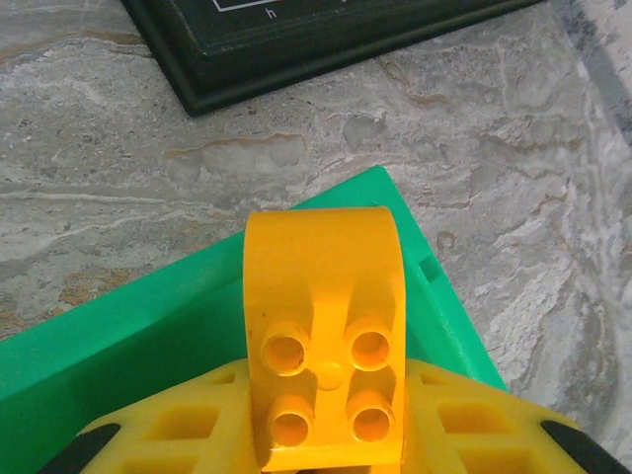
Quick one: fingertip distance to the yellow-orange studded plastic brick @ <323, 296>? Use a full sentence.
The distance from the fingertips to the yellow-orange studded plastic brick @ <323, 296> is 2.9 cm.
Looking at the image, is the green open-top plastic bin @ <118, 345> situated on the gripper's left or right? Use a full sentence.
Relative to the end effector, the green open-top plastic bin @ <118, 345> falls on the left.
